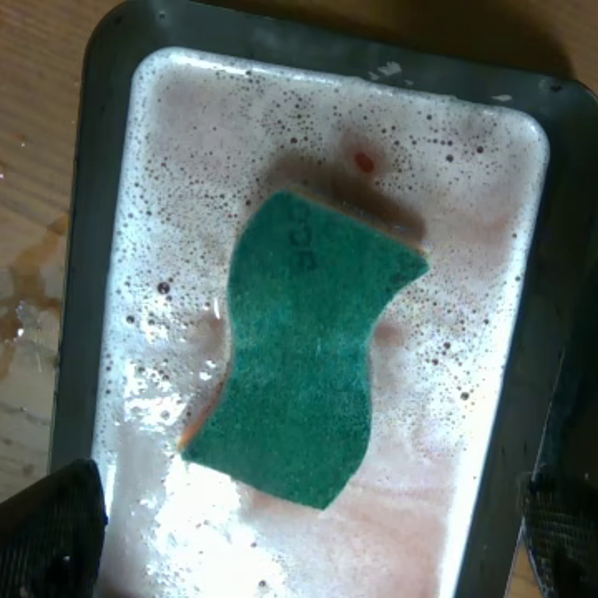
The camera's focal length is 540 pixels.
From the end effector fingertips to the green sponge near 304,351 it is 0.12 m.
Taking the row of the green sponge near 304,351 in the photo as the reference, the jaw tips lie below it.
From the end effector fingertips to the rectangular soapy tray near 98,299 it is 0.15 m.
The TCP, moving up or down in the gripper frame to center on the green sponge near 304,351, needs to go 0.04 m down.
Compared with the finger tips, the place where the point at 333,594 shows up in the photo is lower.
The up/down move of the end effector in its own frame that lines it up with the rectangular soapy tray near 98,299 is 0.02 m down.
